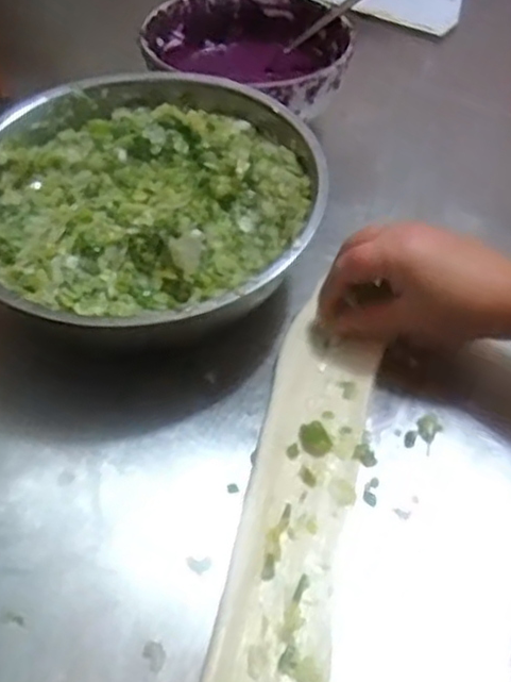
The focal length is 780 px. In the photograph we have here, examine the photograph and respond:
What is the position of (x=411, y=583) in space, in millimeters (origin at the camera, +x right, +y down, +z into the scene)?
(82, 122, 419)

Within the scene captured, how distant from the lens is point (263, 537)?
1.393ft

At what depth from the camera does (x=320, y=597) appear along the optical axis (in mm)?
410

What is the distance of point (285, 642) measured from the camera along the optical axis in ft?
1.298

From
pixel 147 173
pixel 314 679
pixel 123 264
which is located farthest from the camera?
pixel 147 173

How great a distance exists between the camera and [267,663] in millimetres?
390

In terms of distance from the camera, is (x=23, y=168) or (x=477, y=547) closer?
(x=477, y=547)

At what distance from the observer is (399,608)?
410 mm

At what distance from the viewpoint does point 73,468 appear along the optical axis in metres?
0.465

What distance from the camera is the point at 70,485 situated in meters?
0.458

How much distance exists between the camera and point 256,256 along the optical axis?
520mm

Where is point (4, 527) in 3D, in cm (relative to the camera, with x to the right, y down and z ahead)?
(-12.9, 9.3, 44.4)

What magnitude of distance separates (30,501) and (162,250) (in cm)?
16.7

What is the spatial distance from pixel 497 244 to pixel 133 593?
36.9 cm

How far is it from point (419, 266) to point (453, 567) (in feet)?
0.542

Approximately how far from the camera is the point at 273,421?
47.8 cm

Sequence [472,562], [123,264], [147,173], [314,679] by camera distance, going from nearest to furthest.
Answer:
[314,679]
[472,562]
[123,264]
[147,173]

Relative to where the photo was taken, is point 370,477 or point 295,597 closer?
point 295,597

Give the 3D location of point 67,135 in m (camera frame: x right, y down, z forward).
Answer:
(-0.140, -0.155, 0.583)

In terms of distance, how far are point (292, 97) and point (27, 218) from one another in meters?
0.222

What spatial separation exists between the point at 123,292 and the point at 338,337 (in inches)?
5.50

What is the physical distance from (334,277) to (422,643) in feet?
0.683
